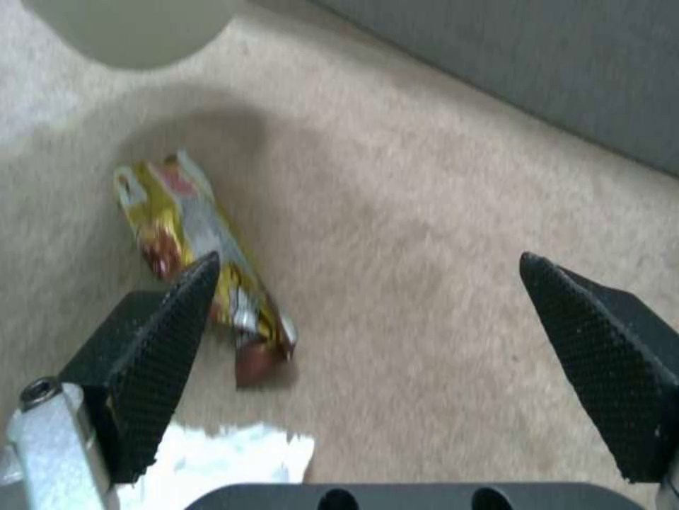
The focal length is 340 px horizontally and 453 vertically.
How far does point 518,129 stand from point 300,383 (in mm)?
398

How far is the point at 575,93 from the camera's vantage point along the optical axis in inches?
17.61

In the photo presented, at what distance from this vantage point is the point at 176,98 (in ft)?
1.435

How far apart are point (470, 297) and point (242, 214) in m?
0.225

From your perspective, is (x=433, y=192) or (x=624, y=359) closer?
(x=624, y=359)

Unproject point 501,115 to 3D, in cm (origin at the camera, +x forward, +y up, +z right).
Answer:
(48.2, 15.0, 22.3)

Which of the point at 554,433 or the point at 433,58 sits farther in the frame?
the point at 433,58

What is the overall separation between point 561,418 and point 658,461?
0.681 feet

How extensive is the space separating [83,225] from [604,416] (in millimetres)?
376

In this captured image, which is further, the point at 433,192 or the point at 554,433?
the point at 433,192

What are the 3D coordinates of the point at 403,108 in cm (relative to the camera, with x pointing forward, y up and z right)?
(47.1, 15.4, 8.3)

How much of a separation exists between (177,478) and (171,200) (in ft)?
0.536

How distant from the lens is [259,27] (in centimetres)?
59.5

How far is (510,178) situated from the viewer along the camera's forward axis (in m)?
0.413

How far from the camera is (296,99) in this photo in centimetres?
45.7

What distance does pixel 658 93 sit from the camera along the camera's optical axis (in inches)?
15.93

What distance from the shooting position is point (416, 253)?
0.338m

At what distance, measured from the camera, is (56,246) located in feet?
0.959

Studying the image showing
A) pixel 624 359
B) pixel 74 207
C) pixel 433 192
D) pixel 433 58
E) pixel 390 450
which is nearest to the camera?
pixel 624 359

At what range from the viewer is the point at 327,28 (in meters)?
0.596

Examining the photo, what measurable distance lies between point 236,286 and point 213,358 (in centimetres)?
4.3

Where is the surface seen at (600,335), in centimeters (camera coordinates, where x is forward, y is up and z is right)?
(8.7, -1.5, 6.6)

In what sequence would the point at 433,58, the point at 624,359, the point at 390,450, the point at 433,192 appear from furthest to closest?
the point at 433,58, the point at 433,192, the point at 390,450, the point at 624,359
